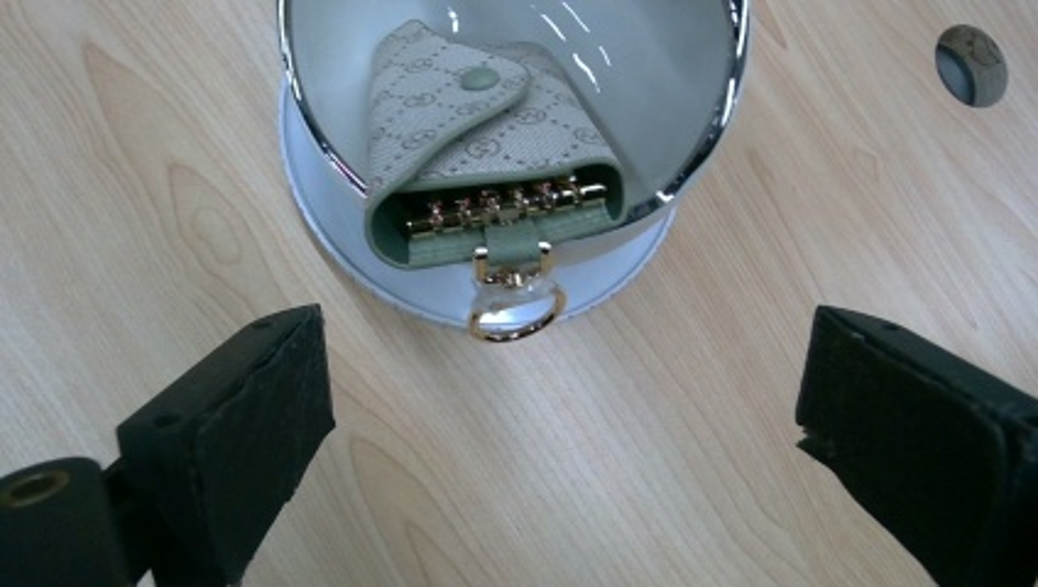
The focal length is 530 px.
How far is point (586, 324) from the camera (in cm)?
22.9
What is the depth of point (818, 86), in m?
0.273
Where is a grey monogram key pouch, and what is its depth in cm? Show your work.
Pixel: (490, 157)
Edge pixels: (370, 145), (605, 145)
Apparent span = 605 - 370 = 235 px
True span ≈ 5.7 cm
Distance = focal length * true span / apparent span = 530 * 5.7 / 235 = 12.9 cm
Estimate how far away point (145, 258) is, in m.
0.196
